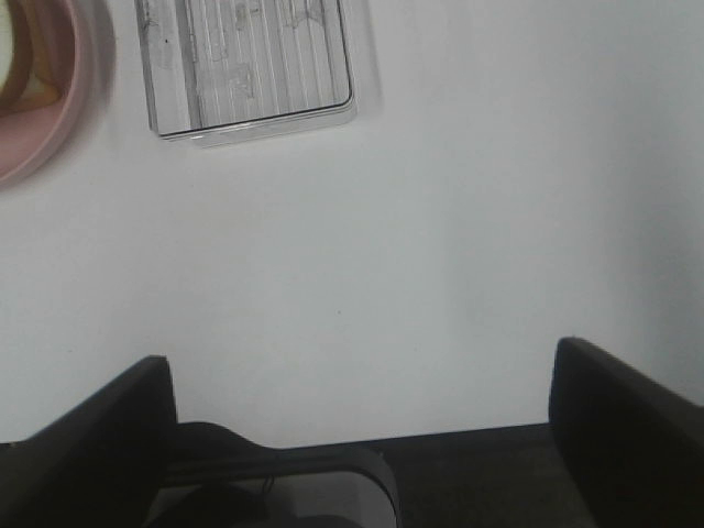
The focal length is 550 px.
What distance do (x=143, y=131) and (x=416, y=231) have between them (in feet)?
0.70

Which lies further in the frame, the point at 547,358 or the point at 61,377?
the point at 61,377

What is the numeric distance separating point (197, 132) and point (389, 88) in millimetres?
136

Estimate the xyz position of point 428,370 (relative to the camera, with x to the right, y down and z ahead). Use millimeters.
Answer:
(52, 85, 374)

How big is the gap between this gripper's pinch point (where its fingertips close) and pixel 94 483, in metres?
0.05

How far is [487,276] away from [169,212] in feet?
0.76

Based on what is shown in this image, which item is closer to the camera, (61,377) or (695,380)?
(695,380)

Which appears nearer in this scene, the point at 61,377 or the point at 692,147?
the point at 692,147

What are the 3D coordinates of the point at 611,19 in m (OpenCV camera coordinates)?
(0.173, -0.151, 0.373)

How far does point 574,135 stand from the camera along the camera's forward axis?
372mm

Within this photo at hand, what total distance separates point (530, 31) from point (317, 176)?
0.18m

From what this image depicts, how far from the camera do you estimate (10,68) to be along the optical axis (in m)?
0.38

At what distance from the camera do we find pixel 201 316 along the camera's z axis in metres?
0.39

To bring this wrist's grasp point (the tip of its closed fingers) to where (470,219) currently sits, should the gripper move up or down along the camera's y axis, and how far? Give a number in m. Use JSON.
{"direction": "up", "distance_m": 0.049}

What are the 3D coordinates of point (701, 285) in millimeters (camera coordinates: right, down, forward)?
(225, 26, 358)

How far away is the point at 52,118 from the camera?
1.337 feet

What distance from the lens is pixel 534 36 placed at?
37.8 centimetres

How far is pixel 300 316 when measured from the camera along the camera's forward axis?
1.267 ft

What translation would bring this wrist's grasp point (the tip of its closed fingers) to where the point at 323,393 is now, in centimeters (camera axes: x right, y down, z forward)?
(-2.0, 7.2, 26.0)

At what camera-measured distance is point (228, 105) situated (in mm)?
398

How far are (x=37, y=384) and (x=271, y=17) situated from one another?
0.32 meters

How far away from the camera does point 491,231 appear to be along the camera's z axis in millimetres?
375

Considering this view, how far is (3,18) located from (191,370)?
0.27 meters

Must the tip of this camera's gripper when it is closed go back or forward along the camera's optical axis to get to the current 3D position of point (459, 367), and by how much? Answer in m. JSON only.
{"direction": "forward", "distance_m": 0.251}

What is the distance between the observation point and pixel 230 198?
0.40 metres
